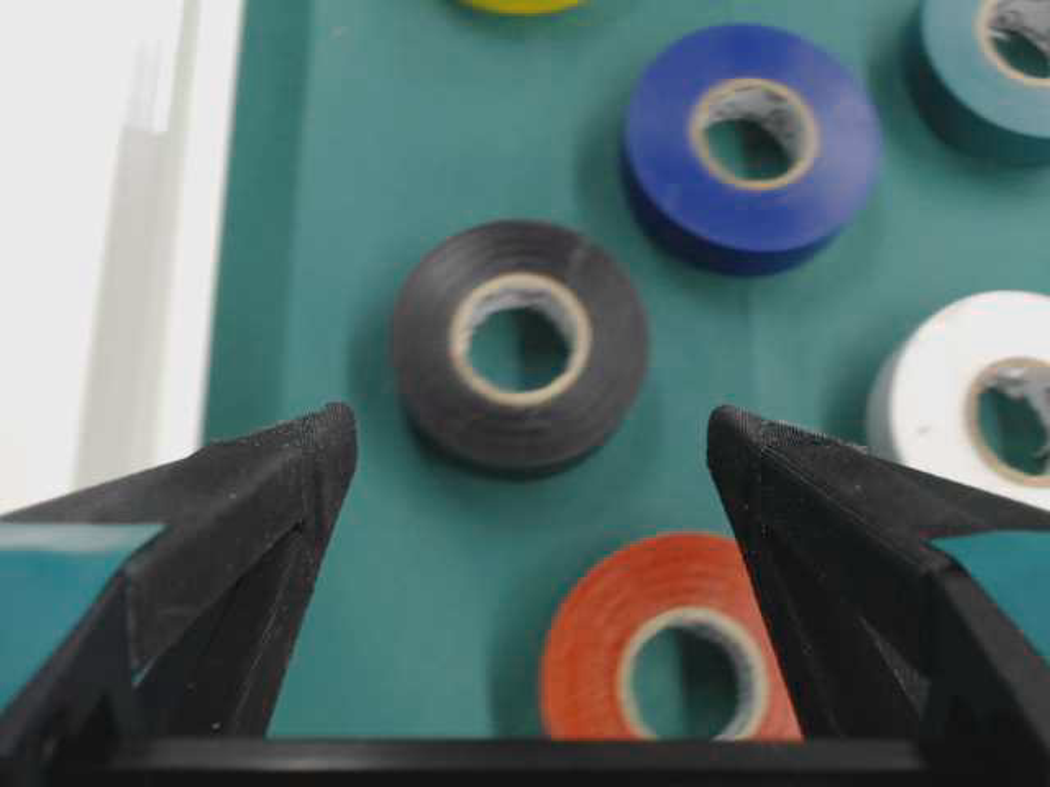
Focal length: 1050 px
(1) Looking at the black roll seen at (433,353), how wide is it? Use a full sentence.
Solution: The width across the black roll seen at (433,353) works out to 0.069 m.
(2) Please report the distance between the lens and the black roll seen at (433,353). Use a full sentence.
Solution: The range from the camera to the black roll seen at (433,353) is 0.280 m.
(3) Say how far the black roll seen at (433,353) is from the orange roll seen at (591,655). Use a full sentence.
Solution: The vector from the black roll seen at (433,353) to the orange roll seen at (591,655) has a length of 0.088 m.
